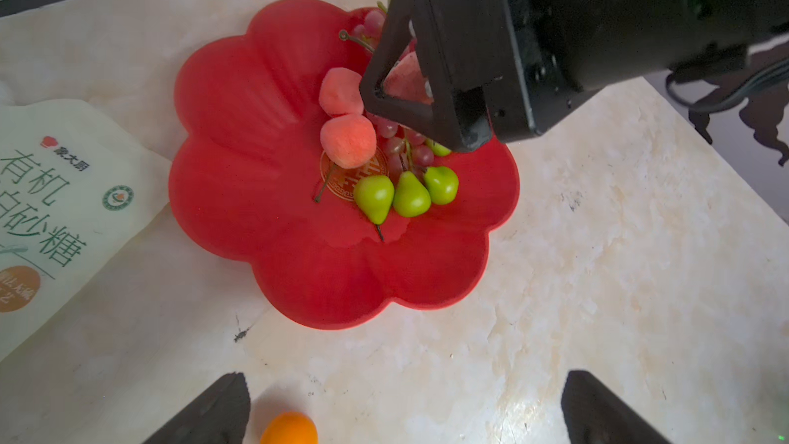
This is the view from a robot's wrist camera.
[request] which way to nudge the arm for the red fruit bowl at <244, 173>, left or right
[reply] Pretty sure it's left.
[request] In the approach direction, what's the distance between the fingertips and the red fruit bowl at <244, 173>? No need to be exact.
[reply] Close to 17cm.
